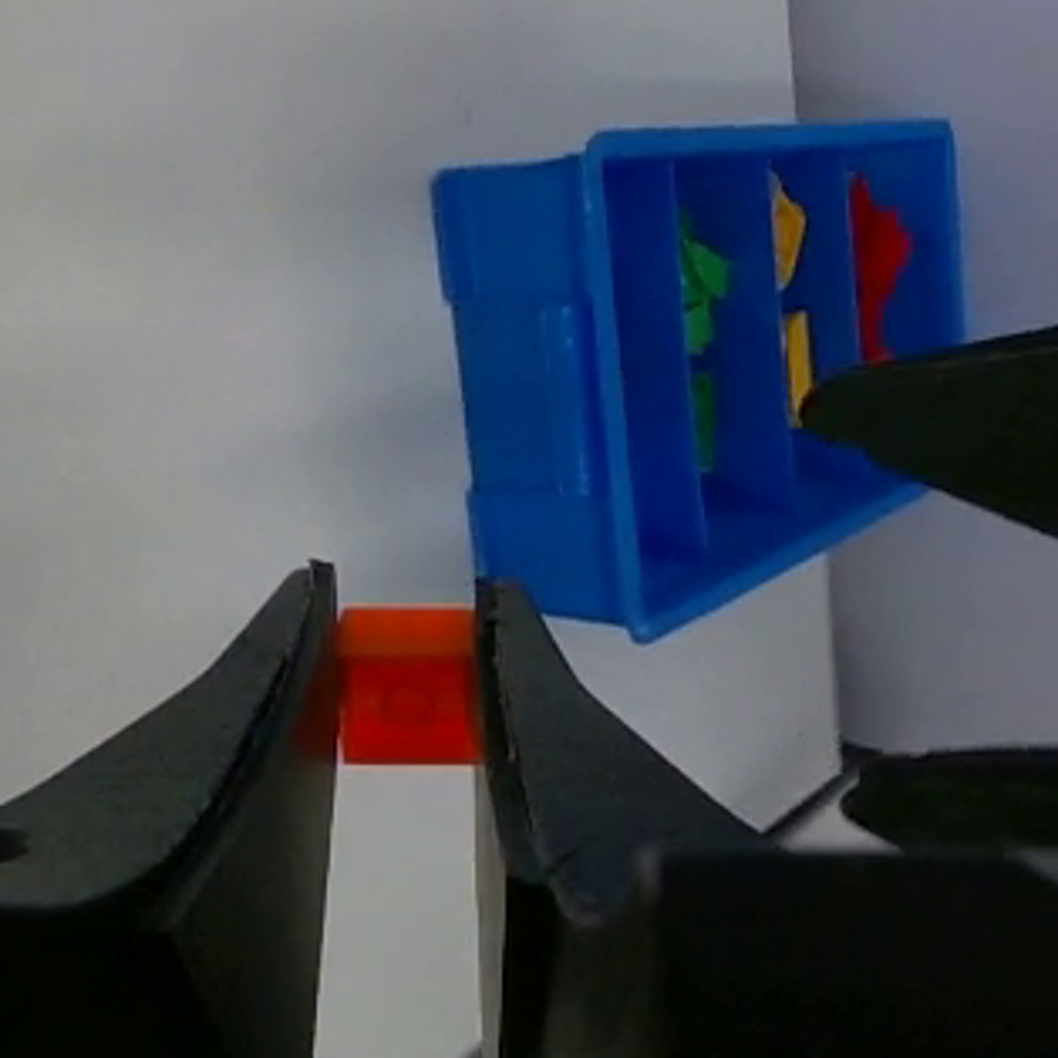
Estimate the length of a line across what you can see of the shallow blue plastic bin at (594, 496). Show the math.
Real size ≈ 19.6 cm
Edge pixels: (691, 131), (719, 605)
Size in the image = √((719 - 691)² + (605 - 131)²) = 475 px
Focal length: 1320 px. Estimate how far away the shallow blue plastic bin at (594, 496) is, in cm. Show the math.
Depth = focal length × real size / size in the image = 1320 × 19.6 / 475 = 54.5 cm
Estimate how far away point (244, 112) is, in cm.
46.8
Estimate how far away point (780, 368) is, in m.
0.642
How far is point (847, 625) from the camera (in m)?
0.853
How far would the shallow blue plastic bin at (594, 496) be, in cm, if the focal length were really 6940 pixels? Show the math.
Depth = focal length × real size / size in the image = 6940 × 19.6 / 475 = 286.4 cm
